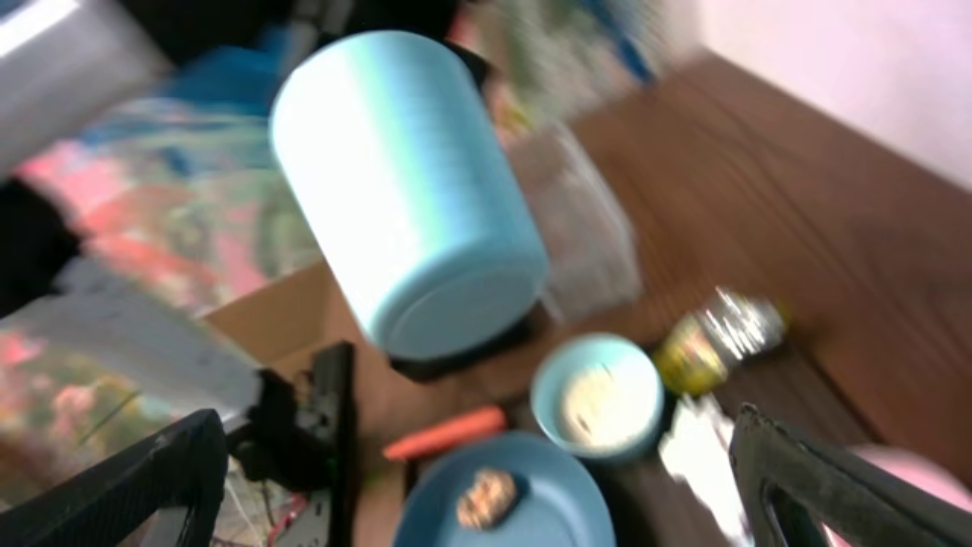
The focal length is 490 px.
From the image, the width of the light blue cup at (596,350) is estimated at 12 cm.
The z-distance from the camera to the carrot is 51 cm.
